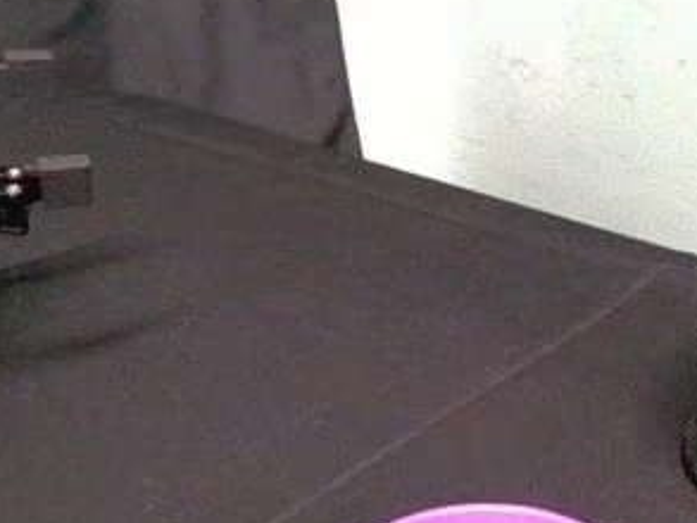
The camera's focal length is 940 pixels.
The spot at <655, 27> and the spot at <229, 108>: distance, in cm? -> 40.8 centimetres.
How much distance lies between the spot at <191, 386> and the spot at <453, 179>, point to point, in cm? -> 67.4 centimetres.
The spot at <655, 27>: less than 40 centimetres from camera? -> No.
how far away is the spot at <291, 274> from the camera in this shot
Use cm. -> 49.5 centimetres.
